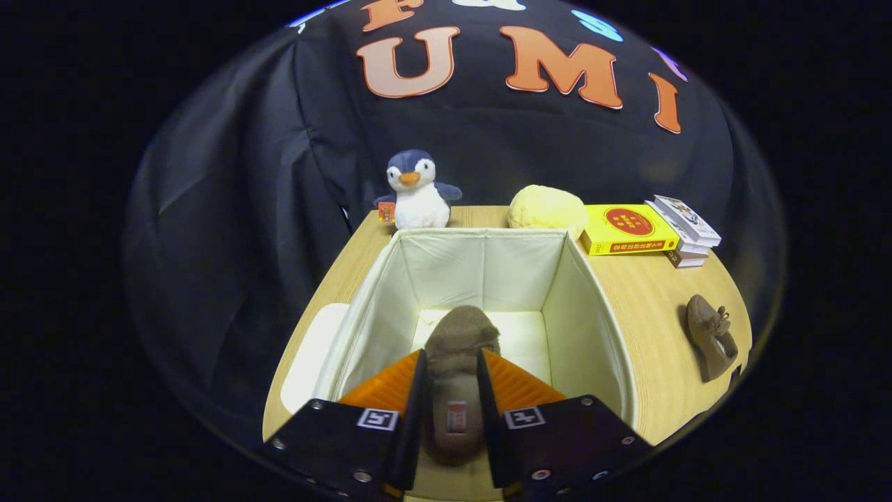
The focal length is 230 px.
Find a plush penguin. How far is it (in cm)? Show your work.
Position in the image: (418, 192)
Edge pixels: (395, 192), (452, 185)
Apparent span = √((452 − 395)² + (192 − 185)²) = 57 px
True span ≈ 11.9 cm
Depth = focal length × true span / apparent span = 230 × 11.9 / 57 = 48.0 cm
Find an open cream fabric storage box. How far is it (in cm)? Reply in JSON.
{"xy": [592, 307], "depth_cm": 16.6}
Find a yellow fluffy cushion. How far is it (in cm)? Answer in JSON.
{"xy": [547, 209], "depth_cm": 39.8}
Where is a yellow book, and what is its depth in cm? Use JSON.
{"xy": [627, 229], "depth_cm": 42.3}
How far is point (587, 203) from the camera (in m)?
0.651
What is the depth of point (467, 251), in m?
0.254
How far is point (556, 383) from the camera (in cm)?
21.6
